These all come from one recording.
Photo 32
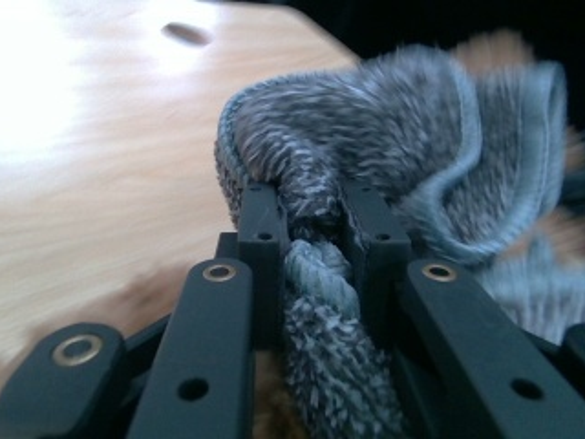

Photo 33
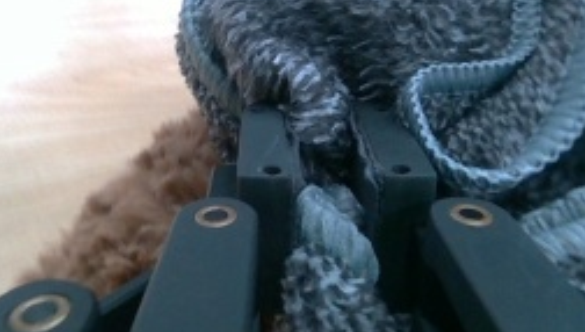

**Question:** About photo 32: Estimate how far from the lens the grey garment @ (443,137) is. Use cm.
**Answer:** 12 centimeters.

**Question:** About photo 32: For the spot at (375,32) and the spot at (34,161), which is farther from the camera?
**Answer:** The spot at (375,32).

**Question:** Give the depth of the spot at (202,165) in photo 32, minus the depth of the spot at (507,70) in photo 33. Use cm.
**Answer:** 17 centimeters.

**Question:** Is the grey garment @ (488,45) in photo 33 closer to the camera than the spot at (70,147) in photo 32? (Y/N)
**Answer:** Y.

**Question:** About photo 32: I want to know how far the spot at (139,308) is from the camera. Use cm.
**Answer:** 19 centimeters.

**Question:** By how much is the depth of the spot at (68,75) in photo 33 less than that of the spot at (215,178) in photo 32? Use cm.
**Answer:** 5 centimeters.

